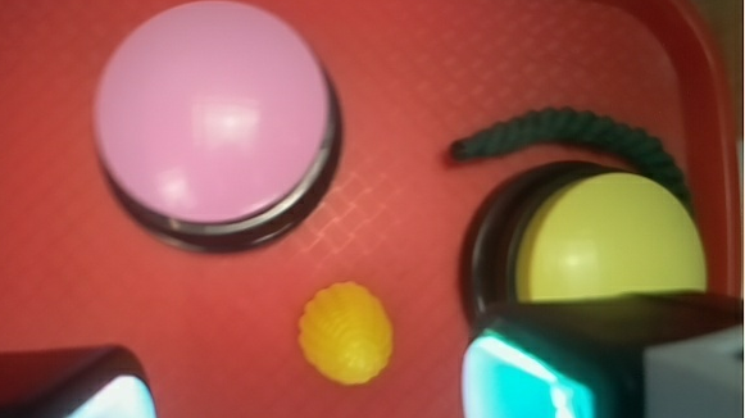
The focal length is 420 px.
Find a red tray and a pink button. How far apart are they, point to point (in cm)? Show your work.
Red tray: pixel (446, 27), depth: about 16.8 cm
Pink button: pixel (213, 99), depth: about 12.4 cm
Gap across the image: about 9.3 cm
Depth gap = 16.8 - 12.4 = 4.4 cm
Total distance = sqrt(gap across the image^2 + depth gap^2) = sqrt(9.3^2 + 4.4^2) = 10.3 cm
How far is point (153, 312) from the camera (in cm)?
15.2
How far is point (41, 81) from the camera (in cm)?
15.6
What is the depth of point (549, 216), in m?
0.130
